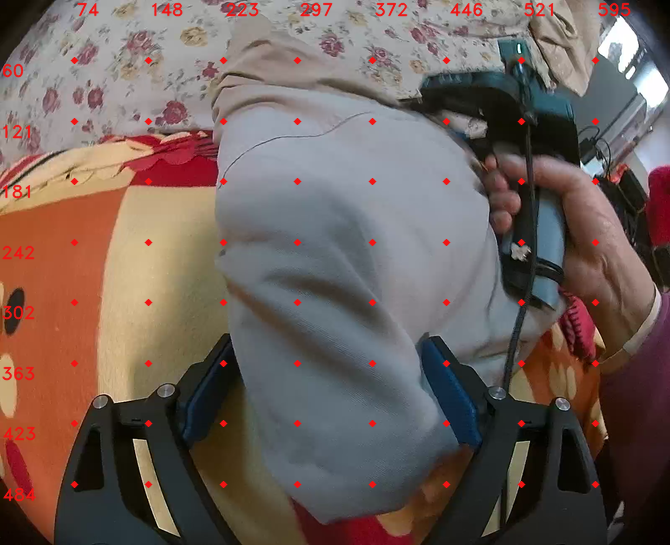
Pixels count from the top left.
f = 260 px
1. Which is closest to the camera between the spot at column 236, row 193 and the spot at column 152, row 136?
The spot at column 236, row 193.
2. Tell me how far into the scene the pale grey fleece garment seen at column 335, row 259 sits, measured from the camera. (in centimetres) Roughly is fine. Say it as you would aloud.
Eight centimetres.
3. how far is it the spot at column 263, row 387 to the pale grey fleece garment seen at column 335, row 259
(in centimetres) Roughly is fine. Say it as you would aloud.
Five centimetres.
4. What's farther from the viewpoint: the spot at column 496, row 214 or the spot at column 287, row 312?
The spot at column 496, row 214.
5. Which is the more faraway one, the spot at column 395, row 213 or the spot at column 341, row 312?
The spot at column 395, row 213.
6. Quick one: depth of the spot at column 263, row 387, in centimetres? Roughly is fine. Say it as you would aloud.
Eight centimetres.
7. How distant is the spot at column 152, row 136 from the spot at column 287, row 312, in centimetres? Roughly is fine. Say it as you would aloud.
Twenty-four centimetres.
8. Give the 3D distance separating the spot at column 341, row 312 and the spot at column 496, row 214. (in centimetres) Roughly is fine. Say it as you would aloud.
Twelve centimetres.
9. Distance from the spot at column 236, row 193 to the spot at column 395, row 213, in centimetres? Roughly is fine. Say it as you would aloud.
Six centimetres.
